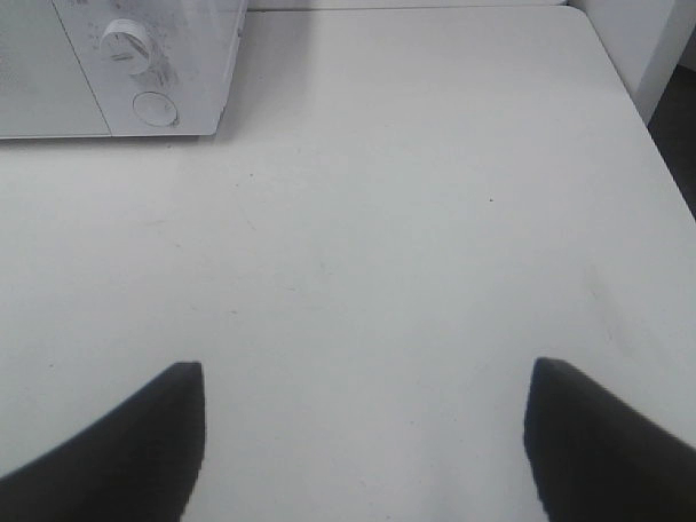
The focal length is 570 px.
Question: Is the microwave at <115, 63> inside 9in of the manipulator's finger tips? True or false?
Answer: False

